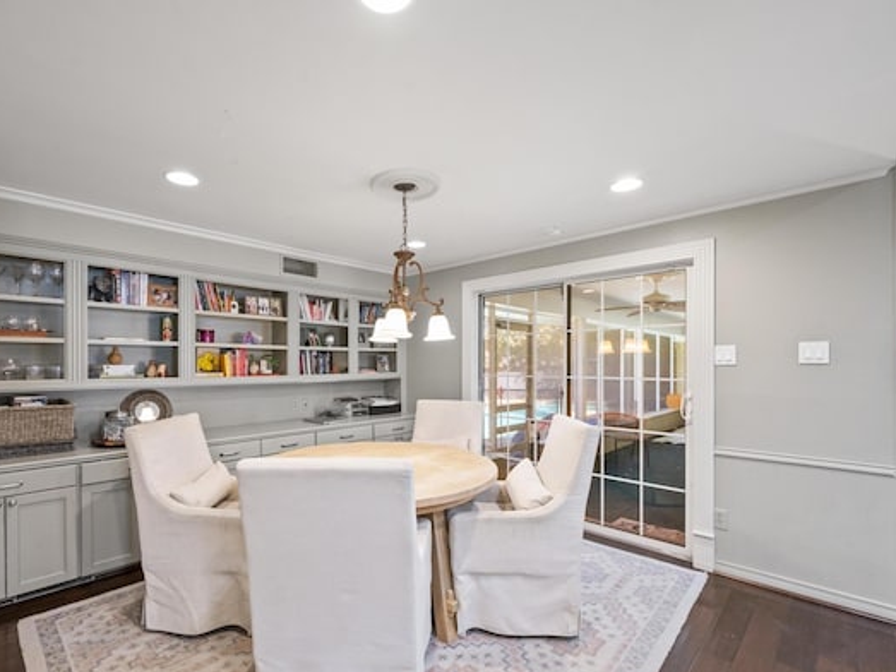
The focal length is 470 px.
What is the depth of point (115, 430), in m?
2.975
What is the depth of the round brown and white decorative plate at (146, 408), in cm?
329.1
